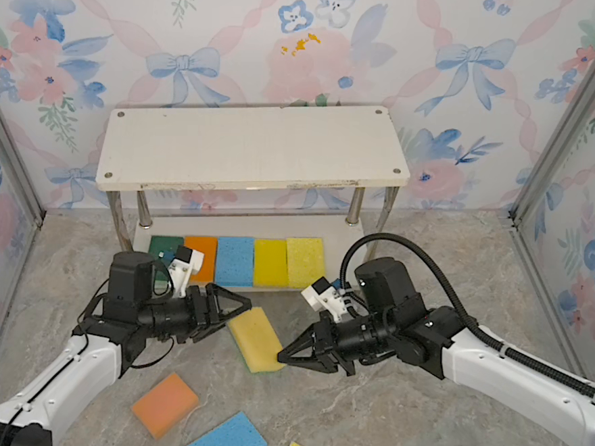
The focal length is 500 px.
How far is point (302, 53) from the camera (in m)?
0.963
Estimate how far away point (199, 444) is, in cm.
86.1
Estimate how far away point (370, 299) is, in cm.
68.1
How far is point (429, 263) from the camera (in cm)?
64.2
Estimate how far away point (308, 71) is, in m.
0.994
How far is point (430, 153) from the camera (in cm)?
113.4
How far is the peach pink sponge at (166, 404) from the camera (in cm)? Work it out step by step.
Actual size ≈ 10.3 cm
Endpoints: (144, 426), (187, 383)
Apparent size = √((187 − 144)² + (426 − 383)²) = 61 px
Depth = focal length × actual size / apparent size = 500 × 10.3 / 61 = 84.4 cm
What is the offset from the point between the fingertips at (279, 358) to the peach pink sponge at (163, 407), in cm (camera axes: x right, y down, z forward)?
-20.0, 11.3, 13.9
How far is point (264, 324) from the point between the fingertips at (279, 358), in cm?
6.3
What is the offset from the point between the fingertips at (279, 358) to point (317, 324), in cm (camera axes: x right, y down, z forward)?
5.4, -5.6, -2.5
